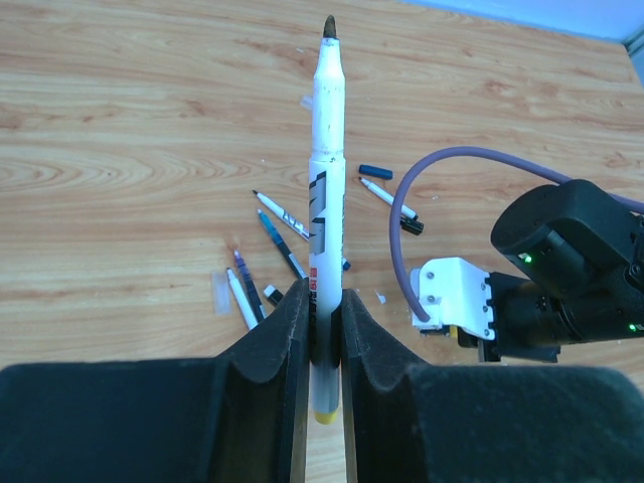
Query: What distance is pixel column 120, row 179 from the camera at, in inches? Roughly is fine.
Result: About 16 in
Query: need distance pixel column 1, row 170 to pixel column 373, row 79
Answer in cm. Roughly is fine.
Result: About 45 cm
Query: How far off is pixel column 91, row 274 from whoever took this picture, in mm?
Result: About 362 mm
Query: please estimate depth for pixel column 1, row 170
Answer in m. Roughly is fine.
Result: About 0.37 m
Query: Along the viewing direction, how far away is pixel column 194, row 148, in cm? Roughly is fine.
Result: About 43 cm
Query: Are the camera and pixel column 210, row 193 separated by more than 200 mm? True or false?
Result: True
